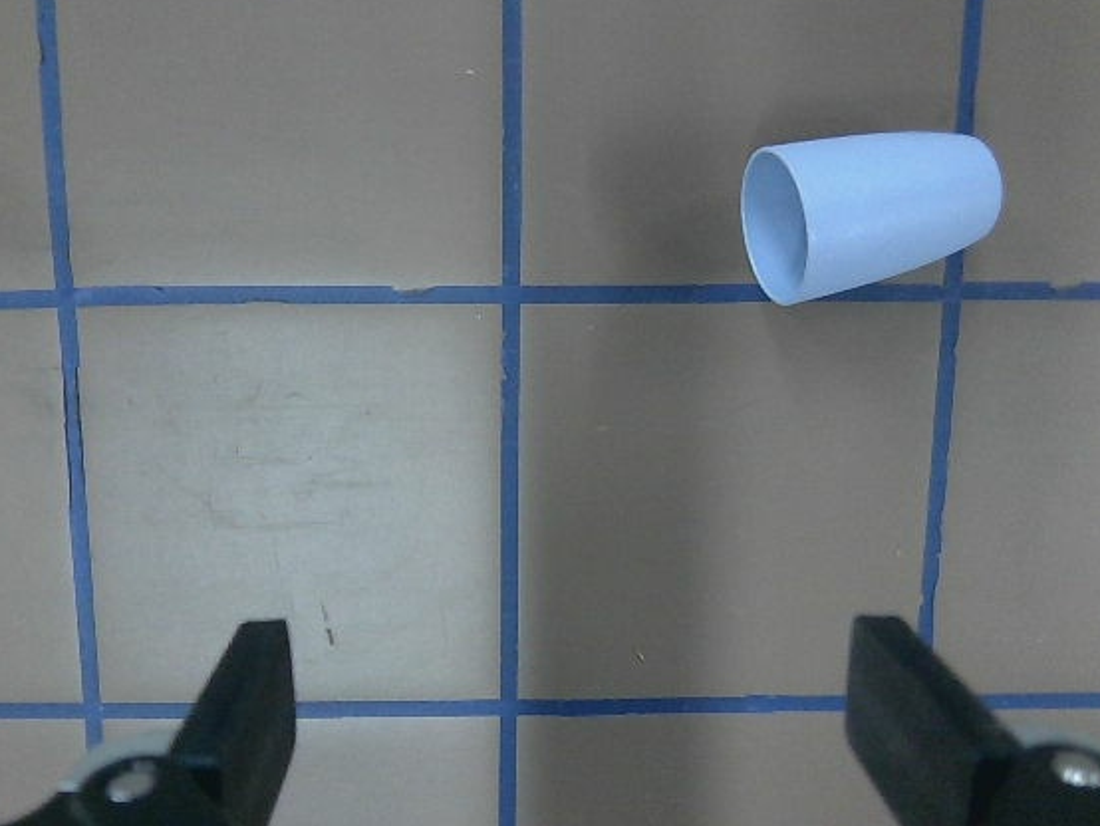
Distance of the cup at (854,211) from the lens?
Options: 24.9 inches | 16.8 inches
16.8 inches
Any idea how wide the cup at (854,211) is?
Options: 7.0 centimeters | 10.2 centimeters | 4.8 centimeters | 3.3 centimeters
7.0 centimeters
